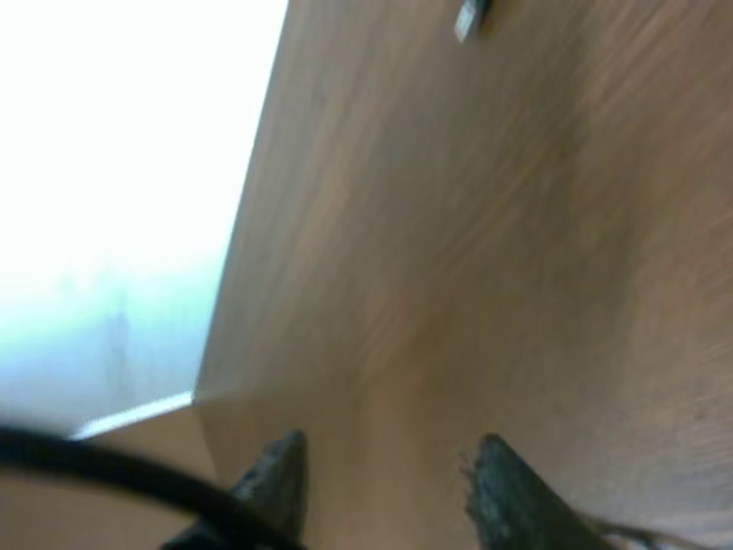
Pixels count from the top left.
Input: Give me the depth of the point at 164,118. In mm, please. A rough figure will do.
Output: About 417 mm.
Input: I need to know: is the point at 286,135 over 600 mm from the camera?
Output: no
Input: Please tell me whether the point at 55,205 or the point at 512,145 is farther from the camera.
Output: My answer is the point at 55,205.
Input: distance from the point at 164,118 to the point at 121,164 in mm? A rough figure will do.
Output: Around 61 mm.
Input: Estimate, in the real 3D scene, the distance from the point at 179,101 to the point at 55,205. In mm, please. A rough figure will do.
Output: I get 152 mm.
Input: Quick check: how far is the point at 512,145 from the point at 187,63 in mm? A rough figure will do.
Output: Approximately 279 mm.
